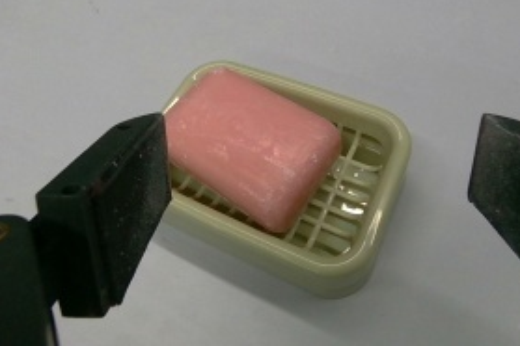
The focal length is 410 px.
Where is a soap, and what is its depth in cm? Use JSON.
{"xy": [252, 146], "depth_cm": 17.6}
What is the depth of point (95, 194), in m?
0.067
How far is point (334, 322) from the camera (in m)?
0.174
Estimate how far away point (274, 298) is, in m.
0.182
